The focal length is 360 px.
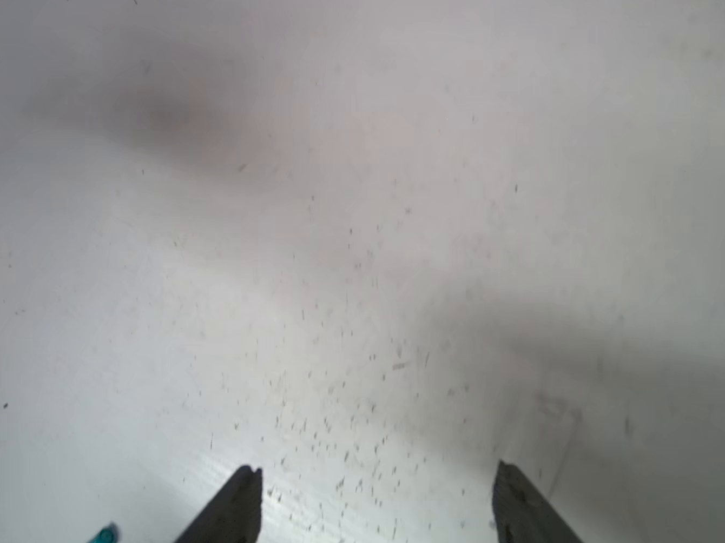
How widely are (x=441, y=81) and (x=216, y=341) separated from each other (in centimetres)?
23.7

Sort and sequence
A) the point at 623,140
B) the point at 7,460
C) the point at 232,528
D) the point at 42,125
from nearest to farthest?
the point at 232,528, the point at 623,140, the point at 7,460, the point at 42,125

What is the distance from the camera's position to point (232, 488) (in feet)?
0.274

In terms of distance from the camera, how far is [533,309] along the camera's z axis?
0.209 m

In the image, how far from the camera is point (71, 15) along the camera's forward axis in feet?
1.331

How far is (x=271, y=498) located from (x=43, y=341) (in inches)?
8.43

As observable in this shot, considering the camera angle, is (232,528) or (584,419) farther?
(584,419)

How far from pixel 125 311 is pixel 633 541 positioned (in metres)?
0.334

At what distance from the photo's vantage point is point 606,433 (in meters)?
0.182

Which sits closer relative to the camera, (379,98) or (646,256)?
(646,256)

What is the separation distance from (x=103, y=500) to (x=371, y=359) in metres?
0.191

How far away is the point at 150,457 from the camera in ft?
0.779

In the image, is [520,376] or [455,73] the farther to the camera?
[455,73]

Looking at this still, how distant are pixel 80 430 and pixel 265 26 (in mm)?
333

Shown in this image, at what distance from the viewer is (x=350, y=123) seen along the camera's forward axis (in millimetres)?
278

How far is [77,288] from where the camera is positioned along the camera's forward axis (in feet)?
0.960

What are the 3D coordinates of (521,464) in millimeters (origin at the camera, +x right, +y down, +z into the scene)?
(84, 95, 187)

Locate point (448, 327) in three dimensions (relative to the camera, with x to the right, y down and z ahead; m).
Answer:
(0.052, 0.032, 0.217)

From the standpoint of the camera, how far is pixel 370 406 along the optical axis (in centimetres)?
21.4

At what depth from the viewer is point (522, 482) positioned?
3.19 inches

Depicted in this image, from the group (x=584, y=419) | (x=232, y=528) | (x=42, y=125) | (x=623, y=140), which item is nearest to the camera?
(x=232, y=528)

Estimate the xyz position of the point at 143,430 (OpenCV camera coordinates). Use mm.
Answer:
(-142, 98, 244)

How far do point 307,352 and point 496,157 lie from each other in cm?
17.3
